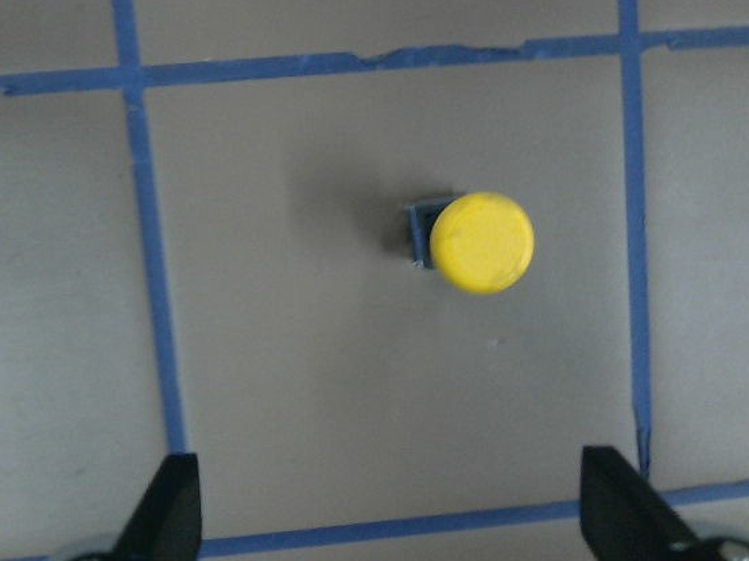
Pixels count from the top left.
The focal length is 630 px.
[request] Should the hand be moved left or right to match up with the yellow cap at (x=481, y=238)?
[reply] Right
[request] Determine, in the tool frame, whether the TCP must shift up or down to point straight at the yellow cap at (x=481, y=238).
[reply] Up
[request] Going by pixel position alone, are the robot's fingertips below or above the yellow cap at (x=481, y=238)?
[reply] Below
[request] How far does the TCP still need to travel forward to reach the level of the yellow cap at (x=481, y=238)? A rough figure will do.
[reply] 8 cm
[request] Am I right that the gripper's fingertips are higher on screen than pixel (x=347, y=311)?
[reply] No
